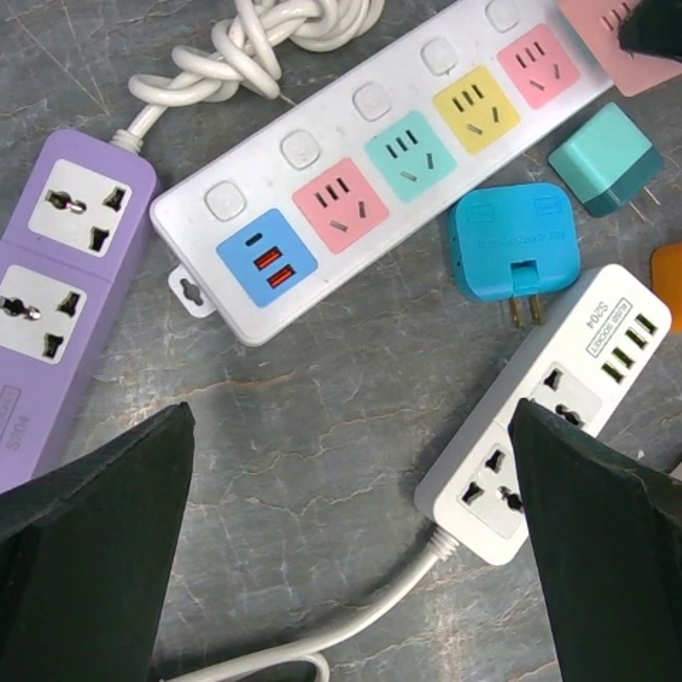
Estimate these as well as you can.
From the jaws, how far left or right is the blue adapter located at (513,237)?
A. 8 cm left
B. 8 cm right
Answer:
B. 8 cm right
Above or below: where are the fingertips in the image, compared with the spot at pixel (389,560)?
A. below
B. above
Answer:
B. above
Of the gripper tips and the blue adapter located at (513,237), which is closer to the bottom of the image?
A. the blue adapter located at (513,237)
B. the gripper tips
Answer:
B. the gripper tips
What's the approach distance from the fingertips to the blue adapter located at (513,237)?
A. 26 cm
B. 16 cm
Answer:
B. 16 cm
